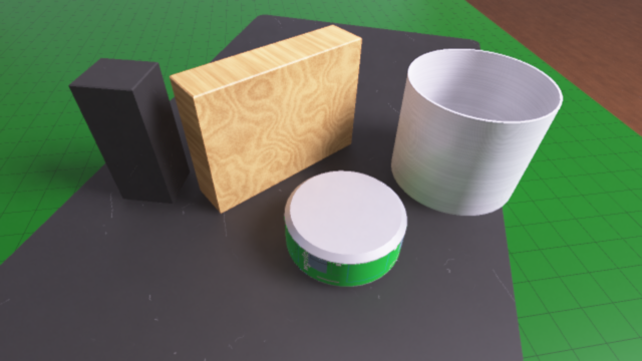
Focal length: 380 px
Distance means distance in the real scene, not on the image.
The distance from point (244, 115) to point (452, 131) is 14.4cm.
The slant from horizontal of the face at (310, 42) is 0°.
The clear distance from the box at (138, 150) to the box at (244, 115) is 1.6cm.
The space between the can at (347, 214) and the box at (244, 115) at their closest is 3.8cm.
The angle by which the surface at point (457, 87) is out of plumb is 1°.
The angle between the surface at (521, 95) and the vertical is 1°.
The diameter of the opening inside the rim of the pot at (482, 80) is 10.7cm.
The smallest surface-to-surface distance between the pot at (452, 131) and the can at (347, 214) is 3.3cm.
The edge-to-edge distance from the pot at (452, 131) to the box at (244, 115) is 4.1cm.
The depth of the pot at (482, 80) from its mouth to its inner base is 8.9cm.
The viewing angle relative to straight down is 47°.
